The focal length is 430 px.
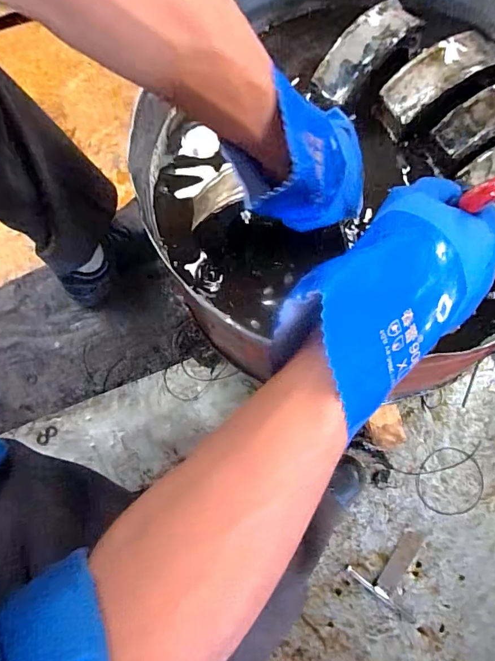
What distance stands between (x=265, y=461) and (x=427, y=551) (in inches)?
27.09

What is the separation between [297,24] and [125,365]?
2.118 feet

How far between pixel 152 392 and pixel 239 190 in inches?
18.79

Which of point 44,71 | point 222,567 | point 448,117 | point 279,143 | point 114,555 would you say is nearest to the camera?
point 222,567

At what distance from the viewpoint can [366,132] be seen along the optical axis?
0.618 meters

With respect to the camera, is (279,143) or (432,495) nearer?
(279,143)

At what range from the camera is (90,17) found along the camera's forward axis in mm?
271

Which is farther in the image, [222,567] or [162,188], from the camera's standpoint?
[162,188]

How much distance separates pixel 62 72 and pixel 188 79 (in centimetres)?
103.6

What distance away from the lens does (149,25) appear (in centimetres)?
27.7

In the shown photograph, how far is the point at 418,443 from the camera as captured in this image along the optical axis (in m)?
0.766

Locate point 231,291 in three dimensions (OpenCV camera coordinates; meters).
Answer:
(-0.018, -0.045, 0.560)

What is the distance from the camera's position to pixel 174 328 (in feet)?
2.925

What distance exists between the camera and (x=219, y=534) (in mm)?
192

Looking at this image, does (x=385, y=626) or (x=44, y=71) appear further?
(x=44, y=71)

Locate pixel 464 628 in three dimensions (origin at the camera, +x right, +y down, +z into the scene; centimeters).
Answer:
(38.6, 52.9, 66.3)

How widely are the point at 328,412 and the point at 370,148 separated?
20.24 inches

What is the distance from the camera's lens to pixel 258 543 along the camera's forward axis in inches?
7.66

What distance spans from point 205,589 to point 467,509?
0.715 metres

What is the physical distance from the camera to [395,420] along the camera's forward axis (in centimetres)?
60.5

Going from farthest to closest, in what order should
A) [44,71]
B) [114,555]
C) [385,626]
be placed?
[44,71]
[385,626]
[114,555]

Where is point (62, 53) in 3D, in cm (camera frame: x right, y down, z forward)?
(-43.7, -64.8, 117.7)

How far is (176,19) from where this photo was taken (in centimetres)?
28.5
